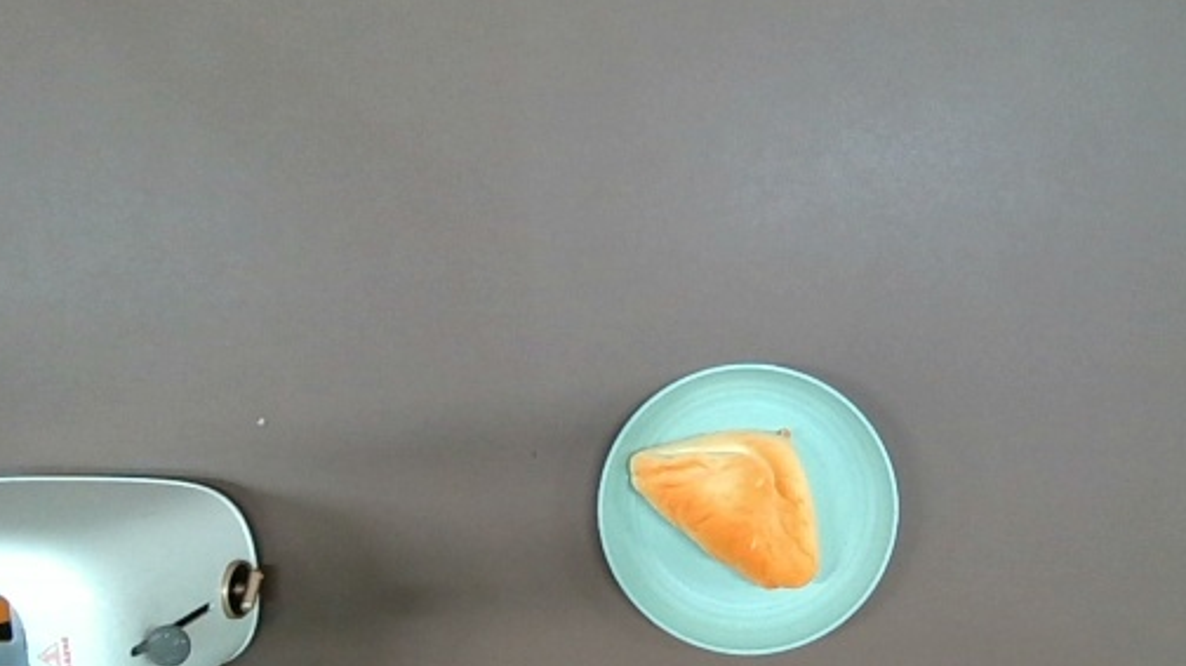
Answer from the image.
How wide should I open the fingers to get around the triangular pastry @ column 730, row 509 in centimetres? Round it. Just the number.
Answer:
9
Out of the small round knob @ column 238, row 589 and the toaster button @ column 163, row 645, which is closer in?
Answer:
toaster button
